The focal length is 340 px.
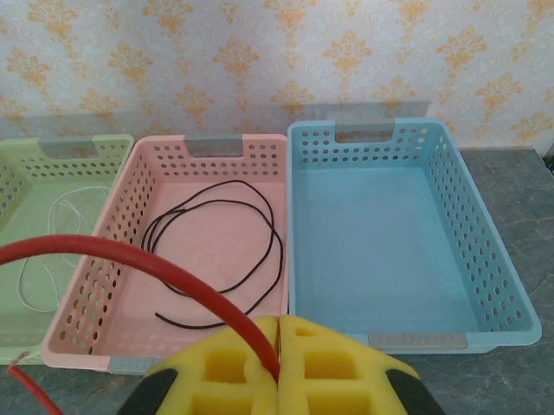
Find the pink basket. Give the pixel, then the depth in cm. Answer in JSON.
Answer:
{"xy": [212, 146], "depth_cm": 46.2}

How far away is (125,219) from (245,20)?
282mm

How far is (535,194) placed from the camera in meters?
0.47

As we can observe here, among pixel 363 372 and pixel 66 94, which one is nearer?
pixel 363 372

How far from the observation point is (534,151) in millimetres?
522

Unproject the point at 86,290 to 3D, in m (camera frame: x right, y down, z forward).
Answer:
(-0.197, 0.088, 0.341)

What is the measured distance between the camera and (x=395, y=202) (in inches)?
18.38

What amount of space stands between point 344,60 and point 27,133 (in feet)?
1.66

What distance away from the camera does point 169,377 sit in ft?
0.20

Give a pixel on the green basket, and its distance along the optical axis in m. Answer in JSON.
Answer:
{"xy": [77, 147], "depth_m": 0.477}

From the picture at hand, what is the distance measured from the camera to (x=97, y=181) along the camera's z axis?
20.65 inches

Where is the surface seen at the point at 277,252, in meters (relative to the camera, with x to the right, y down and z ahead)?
(-0.004, 0.061, 0.428)

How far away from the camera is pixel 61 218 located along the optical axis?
0.48m

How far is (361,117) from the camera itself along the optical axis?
1.646 ft

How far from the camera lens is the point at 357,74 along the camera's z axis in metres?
0.45

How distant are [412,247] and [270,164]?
8.58 inches

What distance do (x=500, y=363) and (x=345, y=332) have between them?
0.508 ft

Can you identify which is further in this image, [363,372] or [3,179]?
[3,179]

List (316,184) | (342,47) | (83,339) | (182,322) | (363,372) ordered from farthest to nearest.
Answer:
(316,184)
(342,47)
(182,322)
(83,339)
(363,372)

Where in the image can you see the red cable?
[131,259]
